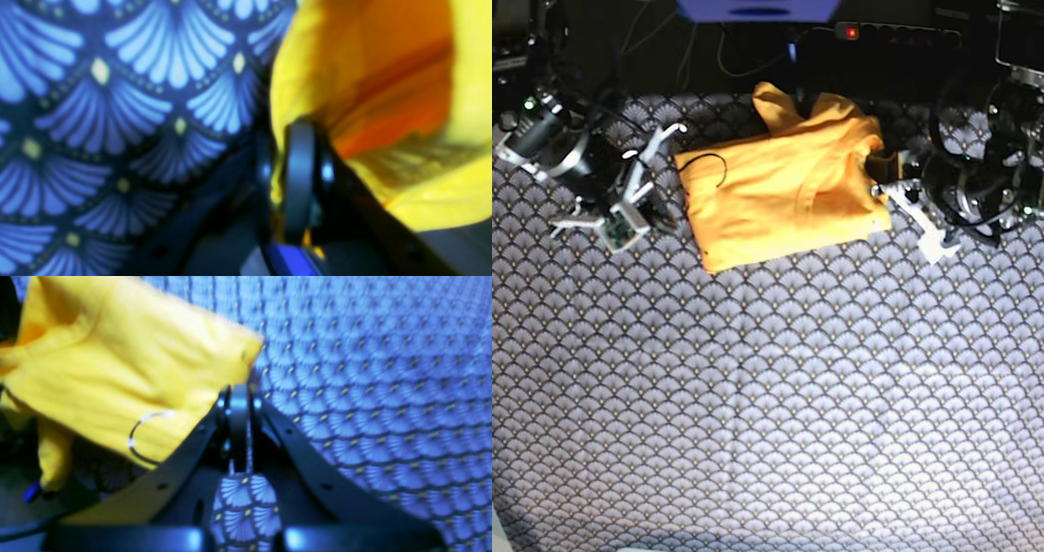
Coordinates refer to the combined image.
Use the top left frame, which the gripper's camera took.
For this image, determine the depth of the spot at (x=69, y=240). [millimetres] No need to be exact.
about 109 mm
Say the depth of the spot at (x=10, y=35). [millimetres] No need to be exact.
about 74 mm
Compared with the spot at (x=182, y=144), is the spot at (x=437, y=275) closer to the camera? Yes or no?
yes
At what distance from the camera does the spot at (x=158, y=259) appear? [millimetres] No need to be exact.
about 63 mm
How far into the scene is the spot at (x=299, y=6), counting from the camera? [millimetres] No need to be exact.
about 95 mm
